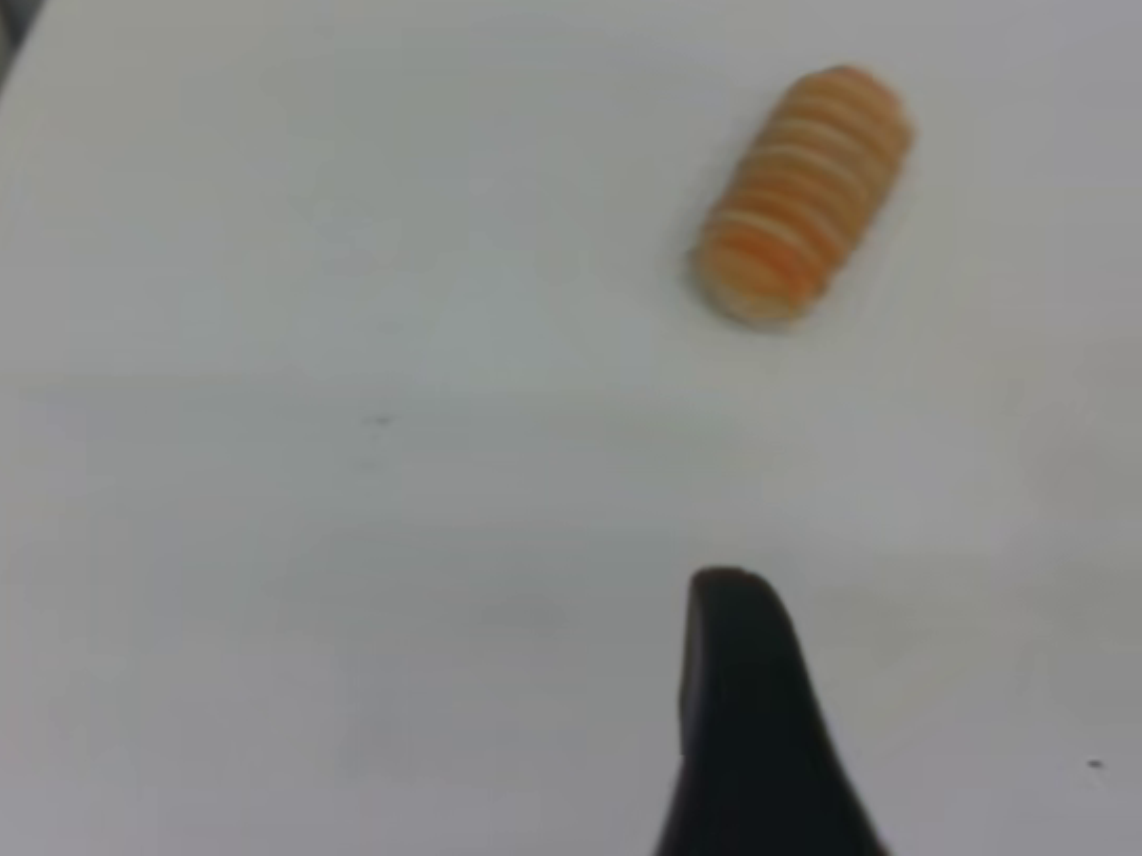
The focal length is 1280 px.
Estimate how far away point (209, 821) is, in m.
0.446
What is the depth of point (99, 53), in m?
0.666
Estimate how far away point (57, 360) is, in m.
0.556
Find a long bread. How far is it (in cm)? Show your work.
Location: (804, 194)
Edge pixels: (741, 157), (863, 235)
Size in the image = √((863 - 741)² + (235 - 157)²) = 145 px
Real size ≈ 6.5 cm
Distance from the camera = focal length × real size / size in the image = 1280 × 6.5 / 145 = 57.4 cm
